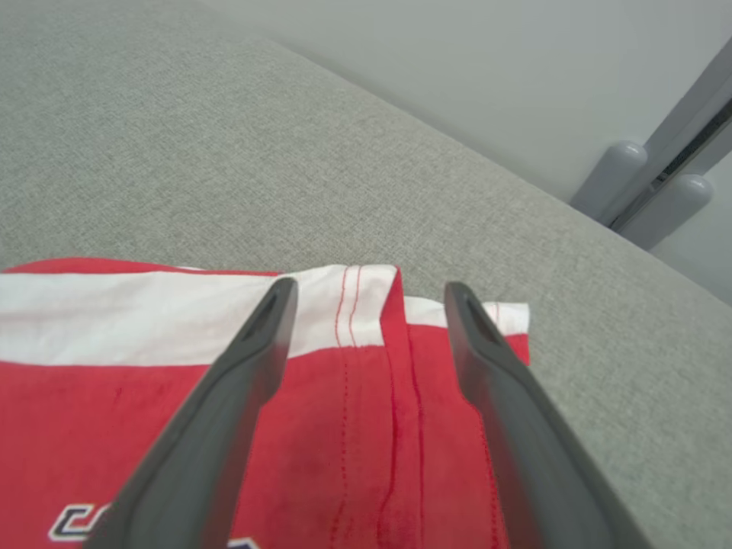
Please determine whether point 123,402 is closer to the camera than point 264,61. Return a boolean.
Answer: True
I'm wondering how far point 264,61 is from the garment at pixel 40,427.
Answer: 24.0 cm
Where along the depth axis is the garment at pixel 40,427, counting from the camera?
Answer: 11.1 cm
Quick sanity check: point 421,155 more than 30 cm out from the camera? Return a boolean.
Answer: False
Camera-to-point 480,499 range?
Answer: 11.1 cm
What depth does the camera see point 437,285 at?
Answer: 16.2 cm
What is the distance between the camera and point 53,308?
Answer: 11.9 cm
